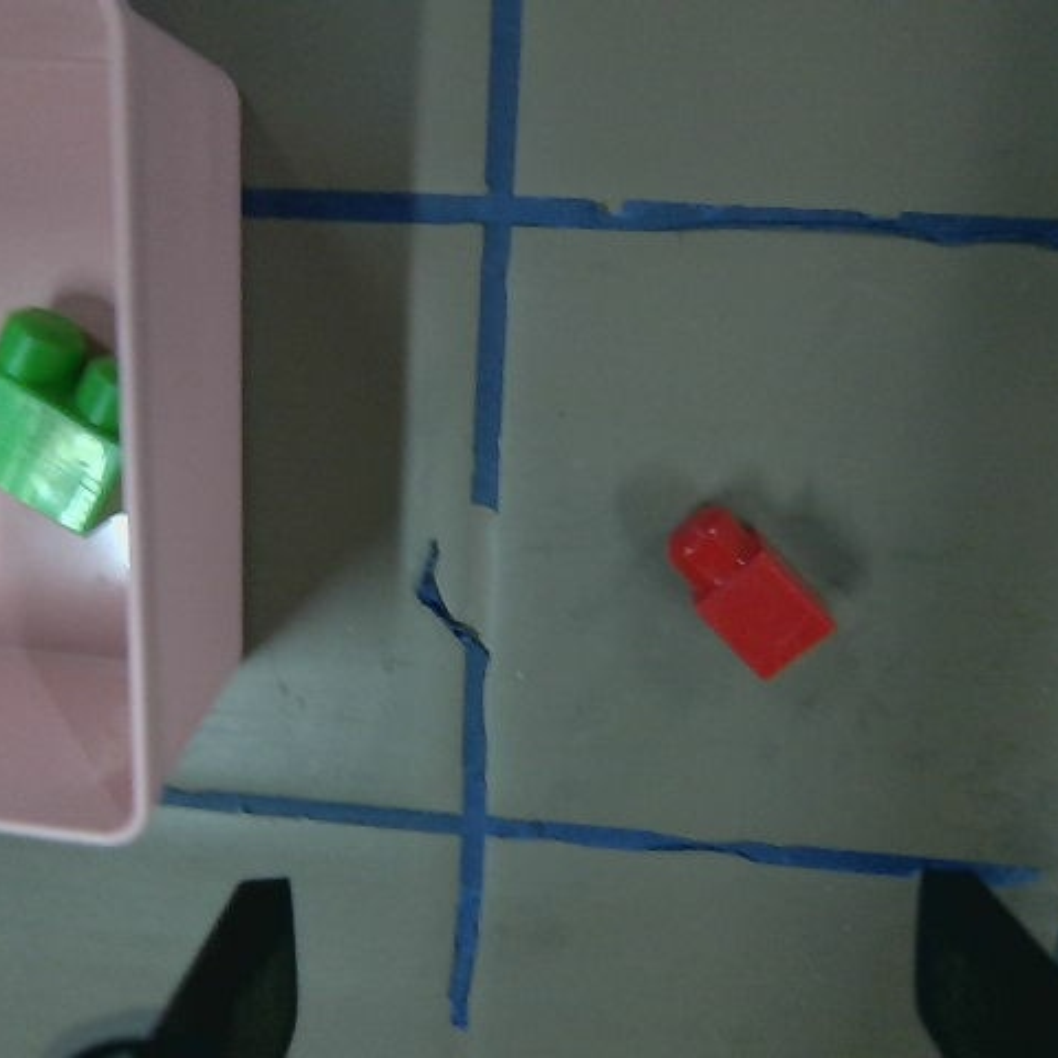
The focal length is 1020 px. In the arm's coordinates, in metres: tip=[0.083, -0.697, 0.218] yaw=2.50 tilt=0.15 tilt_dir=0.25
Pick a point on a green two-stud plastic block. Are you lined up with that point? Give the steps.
Green two-stud plastic block: pixel (27, 419)
Spot straight below the gripper: (618, 560)
Offset right in the picture ≈ -0.194 m
Offset up in the picture ≈ 0.058 m
Picture right, in the arm's axes = (cos(yaw), sin(yaw)) = (cos(2.50), sin(2.50)) = (-0.801, 0.598)
Picture up, in the arm's axes = (-sin(yaw), cos(yaw)) = (-0.598, -0.801)
Move = offset right · picture right + offset up · picture up = -0.194 · (-0.801, 0.598) + 0.058 · (-0.598, -0.801) = (0.121, -0.162) m
New position = tip + move = (0.083, -0.697) + (0.121, -0.162) = (0.204, -0.859) m
Length of the move = √(0.121² + (-0.162)²) = 0.202 m
Lined up (within 0.02 m)? 0.202 ≥ 0.02, so no
